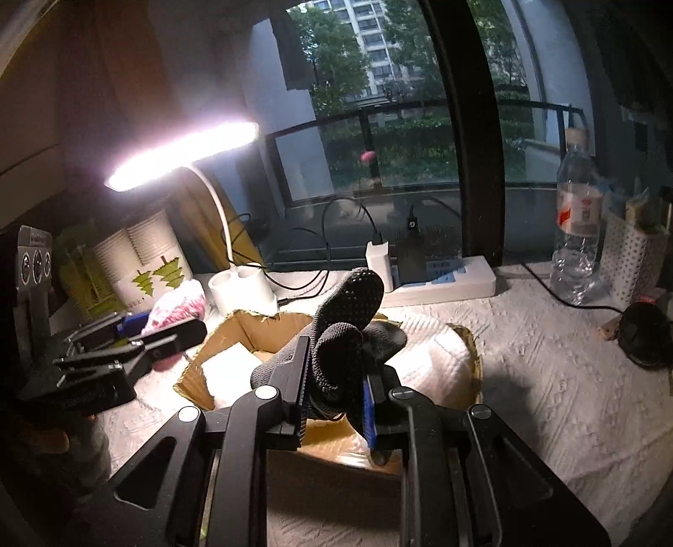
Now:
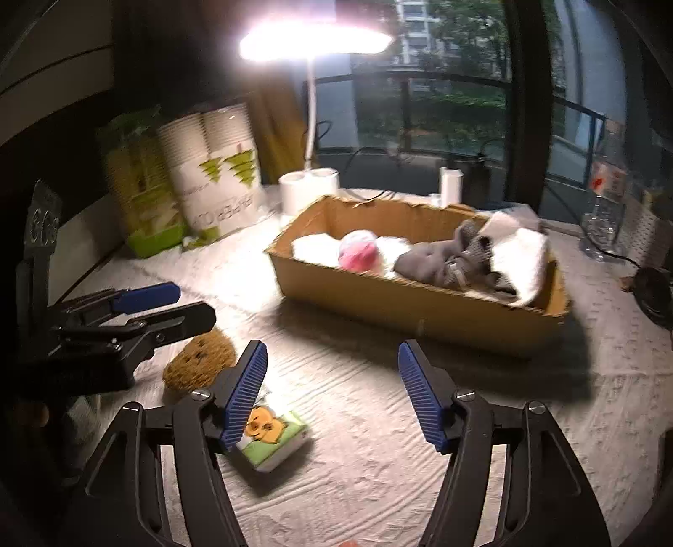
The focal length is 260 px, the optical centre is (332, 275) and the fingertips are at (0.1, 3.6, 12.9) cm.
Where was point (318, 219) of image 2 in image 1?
[231, 335]
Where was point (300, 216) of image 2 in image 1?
[212, 336]
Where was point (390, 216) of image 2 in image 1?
[295, 328]
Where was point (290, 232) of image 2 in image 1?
[201, 356]
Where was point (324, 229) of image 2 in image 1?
[242, 339]
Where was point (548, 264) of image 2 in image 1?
[467, 381]
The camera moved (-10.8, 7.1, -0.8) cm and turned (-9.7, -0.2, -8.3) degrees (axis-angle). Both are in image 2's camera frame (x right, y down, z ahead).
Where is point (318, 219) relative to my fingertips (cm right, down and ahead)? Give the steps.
Match in image 1: (231, 335)
Lens distortion: too large to triangulate
Depth by eye ≈ 30.7 cm
Right of the camera ≈ -1.7 cm
Down from the camera ≈ -6.8 cm
From the fingertips = (right, down, depth) − fingertips = (-1.7, -6.8, 30.7) − (0.1, 3.6, 12.9) = (-1.8, -10.4, 17.8) cm
Is that point where the fingertips would close? no
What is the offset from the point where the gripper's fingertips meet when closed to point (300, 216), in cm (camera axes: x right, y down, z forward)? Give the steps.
Match in image 1: (212, 336)
Lens distortion: too large to triangulate
Depth by eye ≈ 27.6 cm
Right of the camera ≈ -3.5 cm
Down from the camera ≈ -6.4 cm
From the fingertips = (right, down, depth) − fingertips = (-3.5, -6.4, 27.6) − (0.1, 3.6, 12.9) = (-3.6, -10.0, 14.7) cm
Is that point where the fingertips would close? no
